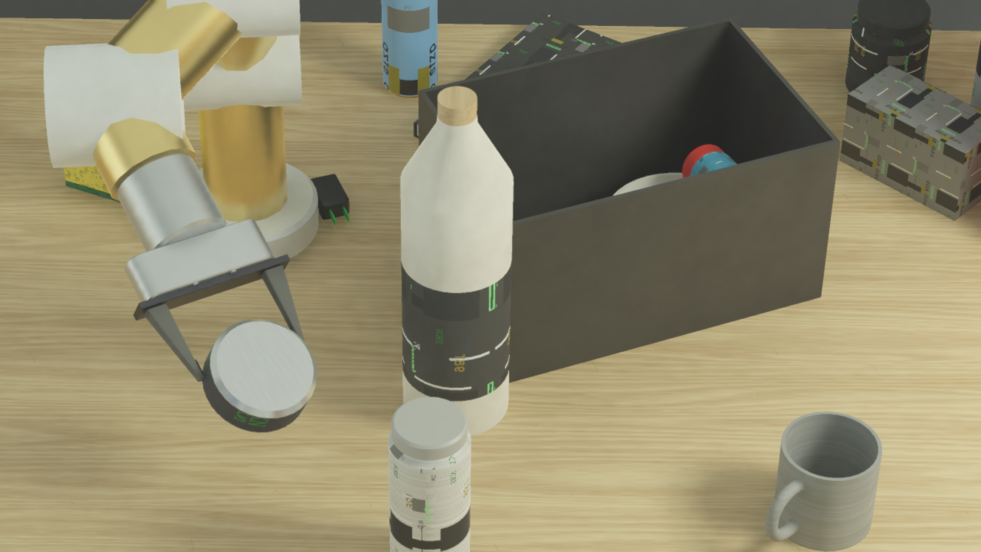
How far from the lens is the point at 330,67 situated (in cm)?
251.3

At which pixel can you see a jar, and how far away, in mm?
(888, 39), 2421 mm

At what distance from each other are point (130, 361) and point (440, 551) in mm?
376

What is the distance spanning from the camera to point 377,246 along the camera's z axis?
2.30 meters

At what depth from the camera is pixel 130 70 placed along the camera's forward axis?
6.634 ft

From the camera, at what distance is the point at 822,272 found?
87.96 inches

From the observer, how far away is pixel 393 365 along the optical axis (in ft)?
7.14

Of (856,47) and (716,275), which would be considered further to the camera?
(856,47)

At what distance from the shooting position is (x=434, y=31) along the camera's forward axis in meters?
2.44

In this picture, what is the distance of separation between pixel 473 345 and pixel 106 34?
691 millimetres

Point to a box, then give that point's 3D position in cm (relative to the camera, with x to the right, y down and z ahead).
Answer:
(915, 141), at (38.5, -12.2, 232.5)

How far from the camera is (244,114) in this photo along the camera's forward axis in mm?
2194

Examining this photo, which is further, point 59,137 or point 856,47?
point 856,47

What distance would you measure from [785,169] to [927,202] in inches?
10.35

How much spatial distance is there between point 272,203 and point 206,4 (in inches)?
10.73

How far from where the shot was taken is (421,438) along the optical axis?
1.89 m

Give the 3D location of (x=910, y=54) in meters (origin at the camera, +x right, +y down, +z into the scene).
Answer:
(0.397, -0.209, 2.429)

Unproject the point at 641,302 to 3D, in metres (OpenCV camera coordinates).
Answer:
(0.128, 0.022, 2.166)

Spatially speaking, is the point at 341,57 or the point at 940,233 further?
the point at 341,57
